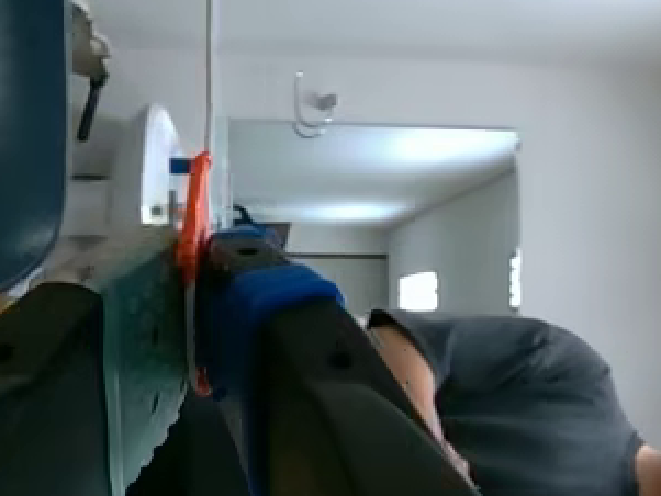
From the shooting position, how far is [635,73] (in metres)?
2.81

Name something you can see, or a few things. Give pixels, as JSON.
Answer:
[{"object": "person", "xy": [552, 466]}, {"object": "paddle", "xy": [211, 47]}]

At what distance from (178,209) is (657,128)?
154.7 centimetres

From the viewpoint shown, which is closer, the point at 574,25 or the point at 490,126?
the point at 574,25

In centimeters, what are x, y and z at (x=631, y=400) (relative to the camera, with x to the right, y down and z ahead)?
(93.7, 47.7, 274.2)

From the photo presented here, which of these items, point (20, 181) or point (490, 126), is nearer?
point (20, 181)

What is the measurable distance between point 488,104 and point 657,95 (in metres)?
0.55

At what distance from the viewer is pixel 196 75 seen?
2.69 m

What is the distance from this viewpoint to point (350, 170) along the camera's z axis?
3018 mm

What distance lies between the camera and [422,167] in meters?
3.00

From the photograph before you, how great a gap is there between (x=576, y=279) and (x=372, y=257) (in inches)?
34.88

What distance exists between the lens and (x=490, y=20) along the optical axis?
2.46 meters

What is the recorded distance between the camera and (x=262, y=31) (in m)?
2.57

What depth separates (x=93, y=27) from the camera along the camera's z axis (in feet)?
8.25

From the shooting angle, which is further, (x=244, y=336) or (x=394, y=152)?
(x=394, y=152)

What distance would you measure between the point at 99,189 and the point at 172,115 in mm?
406

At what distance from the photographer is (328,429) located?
80 millimetres

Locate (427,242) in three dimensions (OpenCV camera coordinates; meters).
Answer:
(0.364, -0.022, 3.314)
